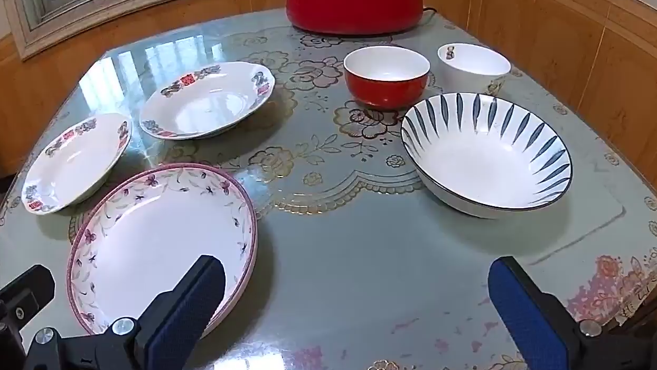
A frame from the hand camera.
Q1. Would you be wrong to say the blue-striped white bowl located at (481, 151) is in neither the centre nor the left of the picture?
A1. no

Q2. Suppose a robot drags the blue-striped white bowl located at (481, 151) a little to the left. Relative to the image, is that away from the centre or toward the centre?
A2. toward the centre

